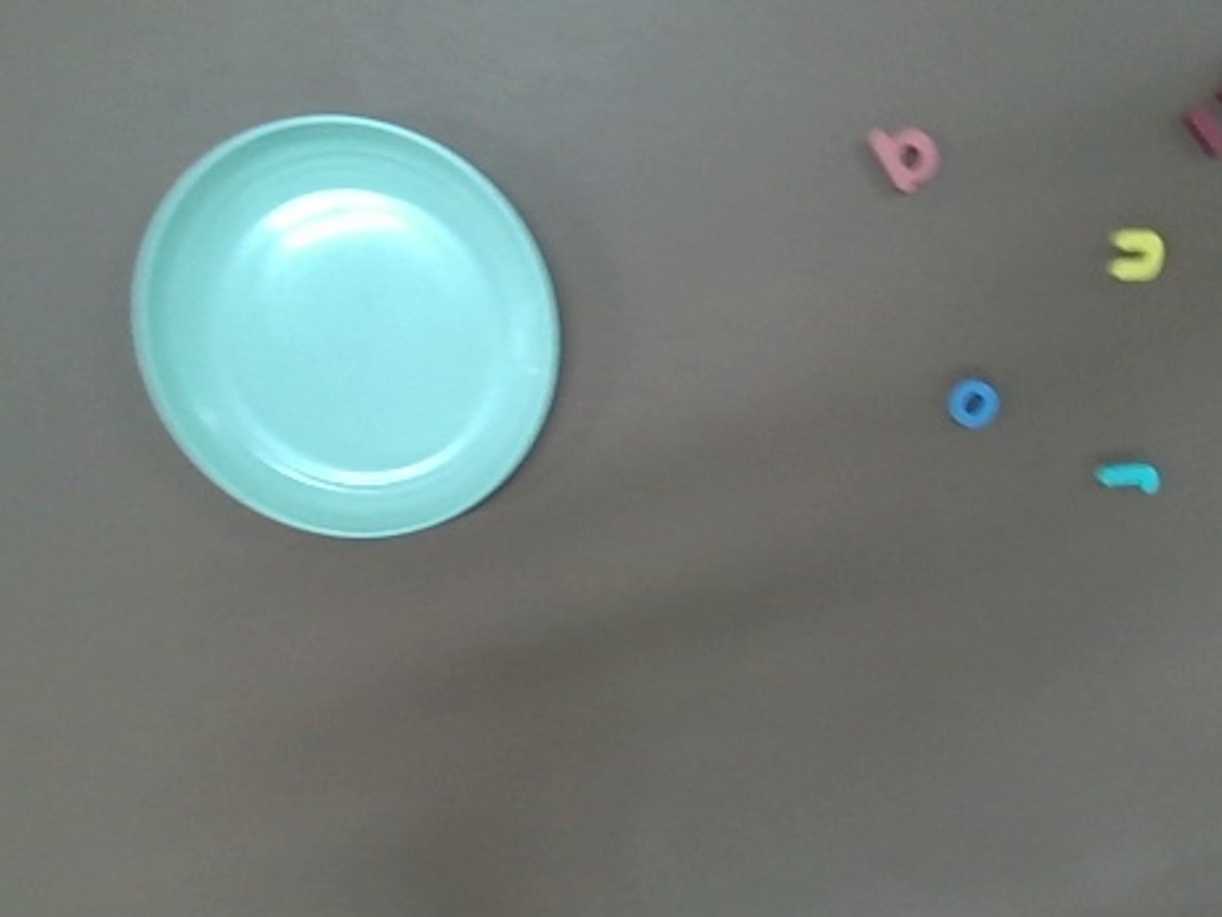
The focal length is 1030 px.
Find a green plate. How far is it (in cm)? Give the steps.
Position in the image: (345, 329)
Opposite edges: (133, 327), (557, 327)
Apparent size = 557 - 133 = 424 px
Physical size ≈ 19.8 cm
Distance = focal length · physical size / apparent size = 1030 · 19.8 / 424 = 48.1 cm
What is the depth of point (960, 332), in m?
0.538
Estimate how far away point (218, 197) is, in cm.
47.5
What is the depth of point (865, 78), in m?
0.494
